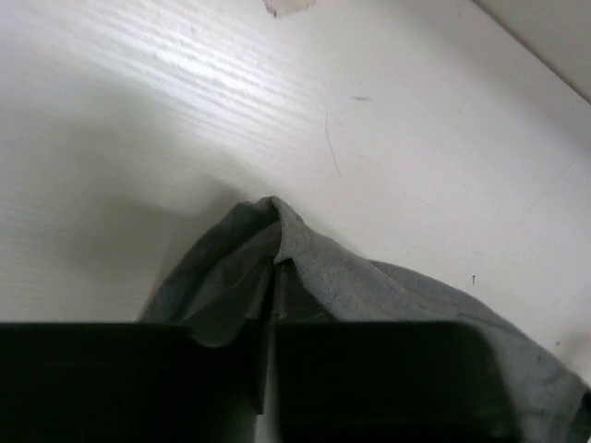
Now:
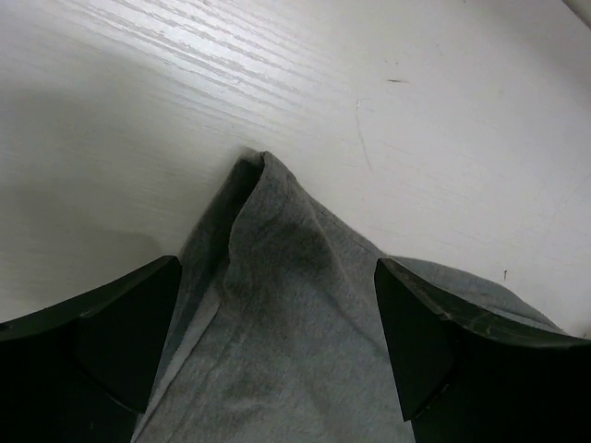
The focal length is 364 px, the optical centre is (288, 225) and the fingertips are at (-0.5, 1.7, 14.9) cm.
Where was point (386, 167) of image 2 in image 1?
[355, 174]
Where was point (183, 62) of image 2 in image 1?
[173, 80]
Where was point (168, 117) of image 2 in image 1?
[160, 127]
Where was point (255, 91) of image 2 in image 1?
[235, 106]
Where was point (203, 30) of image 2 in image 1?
[190, 53]
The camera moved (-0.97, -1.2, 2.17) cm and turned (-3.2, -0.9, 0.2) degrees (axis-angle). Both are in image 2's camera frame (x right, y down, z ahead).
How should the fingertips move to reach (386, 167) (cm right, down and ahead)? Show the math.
Same point in image 1: (355, 174)
Lens distortion: small
Corrected for the turn = (355, 174) rotated by (3.2, 0.9, -0.2) degrees = (361, 153)
Shift in x = 361 - 386 = -25 px
Pixels from centre = 361 - 288 = 73 px
Depth = (focal length × move right - pixels from centre × move ahead) / shift = (364 × (-0.97) - 73 × 2.17) / (-25) = (-353.08 - 158.41) / (-25) = -511.49 / (-25) = 20.5 cm
Right of the camera = (x - centre x) × depth / focal length = (386 - 288) × 20.5 / 364 = 5.5 cm
Down from the camera = (y - centre y) × depth / focal length = (167 - 225) × 20.5 / 364 = -3.3 cm
From the fingertips = (right, down, depth) - fingertips = (5.5, -3.3, 20.5) - (-0.5, 1.7, 14.9) = (6.0, -5.0, 5.6) cm
Between the fingers? no
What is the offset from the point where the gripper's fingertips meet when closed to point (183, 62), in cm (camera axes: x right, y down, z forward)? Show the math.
Same point in image 1: (173, 80)
Lens distortion: small
Corrected for the turn = (173, 80) rotated by (3.2, 0.9, -0.2) degrees = (176, 57)
Shift in x = 176 - 183 = -7 px, too small to triangulate
Depth by eye ≈ 14.5 cm
Right of the camera = (x - centre x) × depth / focal length = (183 - 288) × 14.5 / 364 = -4.2 cm
Down from the camera = (y - centre y) × depth / focal length = (62 - 225) × 14.5 / 364 = -6.5 cm
From the fingertips = (right, down, depth) - fingertips = (-4.2, -6.5, 14.5) - (-0.5, 1.7, 14.9) = (-3.7, -8.2, -0.4) cm
Between the fingers? no
